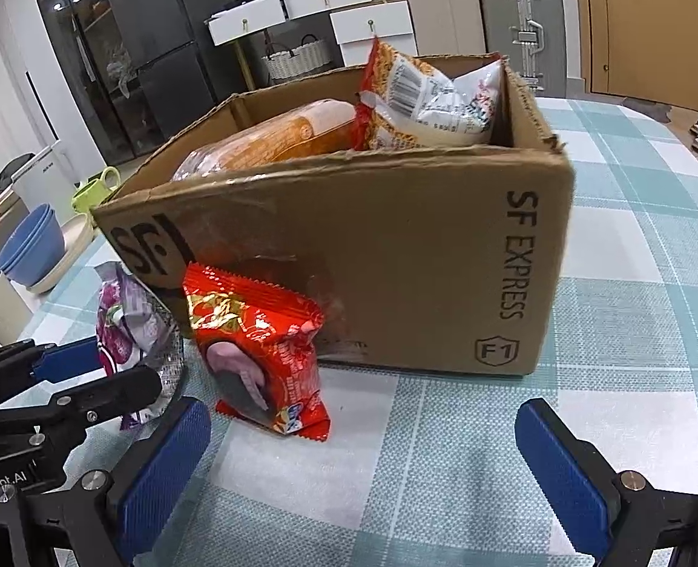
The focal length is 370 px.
1. How do the green mug at pixel x=95, y=192 and the box at pixel x=407, y=255 compare, which is closer to the camera?
box
2. Let me know the depth of the purple bag at pixel x=128, y=328. Give it in cm. Leave out the unit.
15.1
3. farther from camera: point x=419, y=129 than the red packet at pixel x=261, y=346?
Yes.
4. Is the gap between the camera and point x=175, y=98 smaller than 77 cm?
No.
5. In terms of distance to the camera, which is greater: point x=600, y=457 or point x=298, y=459?
point x=298, y=459
6. How much distance separates the camera from point x=635, y=75, in cm? Leave out the unit.
137.4
7. Which of these is closer to the viewer: point x=479, y=492 or point x=161, y=397?
point x=479, y=492
